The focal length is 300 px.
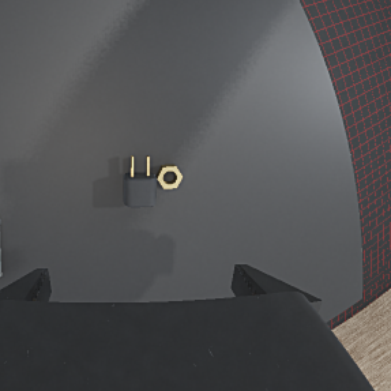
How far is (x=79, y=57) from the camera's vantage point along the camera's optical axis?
8.54 inches

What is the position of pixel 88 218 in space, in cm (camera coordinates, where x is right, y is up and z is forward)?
(-9.8, -2.1, 26.3)

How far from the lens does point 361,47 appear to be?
1.041m

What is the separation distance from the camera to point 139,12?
8.58 inches

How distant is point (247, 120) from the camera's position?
0.891 ft

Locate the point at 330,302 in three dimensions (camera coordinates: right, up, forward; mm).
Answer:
(199, -145, 388)

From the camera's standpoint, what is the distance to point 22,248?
25.5 centimetres

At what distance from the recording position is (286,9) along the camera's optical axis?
24.7cm

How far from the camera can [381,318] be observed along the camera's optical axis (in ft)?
4.767

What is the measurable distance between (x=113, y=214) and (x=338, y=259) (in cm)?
28.6

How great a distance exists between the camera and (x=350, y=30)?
39.68 inches

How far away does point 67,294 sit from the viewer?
0.283 metres

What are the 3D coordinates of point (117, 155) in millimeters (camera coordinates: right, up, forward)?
(-66, 34, 252)
